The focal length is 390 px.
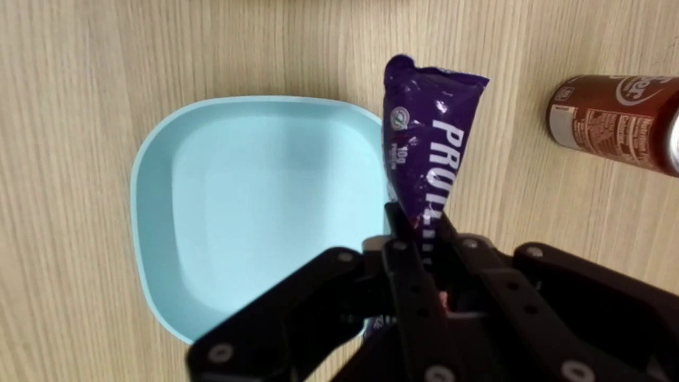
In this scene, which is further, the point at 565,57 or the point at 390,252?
the point at 565,57

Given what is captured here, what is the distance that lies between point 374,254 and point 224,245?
0.19 metres

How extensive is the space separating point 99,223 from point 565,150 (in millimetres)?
359

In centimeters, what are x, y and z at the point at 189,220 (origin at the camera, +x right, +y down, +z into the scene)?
(-11.1, 2.5, 28.0)

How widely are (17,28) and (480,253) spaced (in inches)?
11.30

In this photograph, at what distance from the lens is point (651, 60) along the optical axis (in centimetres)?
30.6

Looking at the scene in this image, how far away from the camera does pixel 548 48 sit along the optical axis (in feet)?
0.95

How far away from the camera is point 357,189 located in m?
0.29

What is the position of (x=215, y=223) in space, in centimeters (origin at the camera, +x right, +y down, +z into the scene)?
(-9.4, 2.7, 28.4)

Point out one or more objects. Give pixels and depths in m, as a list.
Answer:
- purple-wrapped bar (429, 133): 0.136 m
- table (59, 223): 0.267 m
- turquoise dish (254, 212): 0.287 m

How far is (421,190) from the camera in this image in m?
0.14

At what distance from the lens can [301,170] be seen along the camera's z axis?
11.14 inches

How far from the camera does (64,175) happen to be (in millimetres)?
259

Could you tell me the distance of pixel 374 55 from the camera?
10.66 inches

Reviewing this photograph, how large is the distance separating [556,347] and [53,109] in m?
0.29

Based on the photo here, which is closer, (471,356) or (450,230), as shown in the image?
(471,356)

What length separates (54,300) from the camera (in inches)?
11.09

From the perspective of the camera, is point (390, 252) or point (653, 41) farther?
point (653, 41)
